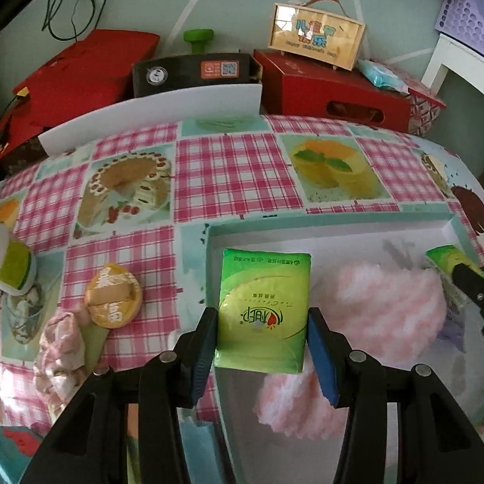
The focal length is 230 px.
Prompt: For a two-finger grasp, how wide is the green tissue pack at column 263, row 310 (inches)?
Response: 1.7in.

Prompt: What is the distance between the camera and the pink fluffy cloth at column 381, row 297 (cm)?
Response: 12.1cm.

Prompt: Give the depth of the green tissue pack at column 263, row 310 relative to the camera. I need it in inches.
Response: 4.2in.

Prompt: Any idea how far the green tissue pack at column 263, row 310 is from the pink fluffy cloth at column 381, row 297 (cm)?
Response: 7.2cm.

